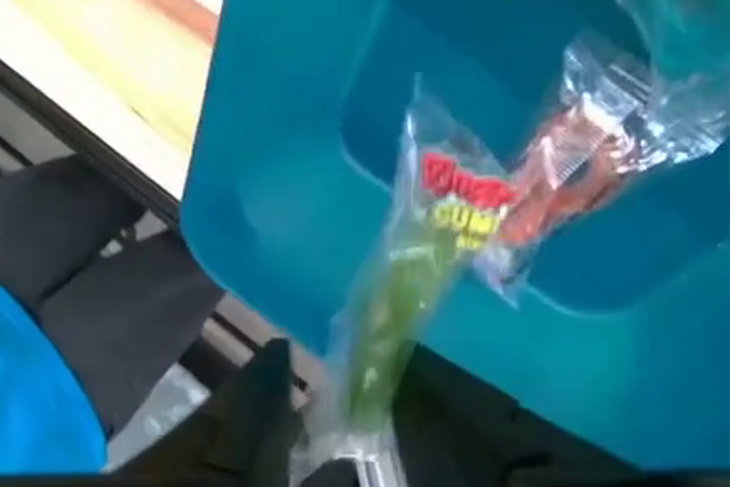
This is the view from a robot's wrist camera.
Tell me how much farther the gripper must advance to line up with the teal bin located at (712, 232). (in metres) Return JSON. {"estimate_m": 0.036}
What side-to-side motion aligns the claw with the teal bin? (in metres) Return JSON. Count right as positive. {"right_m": 0.095}
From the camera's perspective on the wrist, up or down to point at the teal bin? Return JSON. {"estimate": "up"}
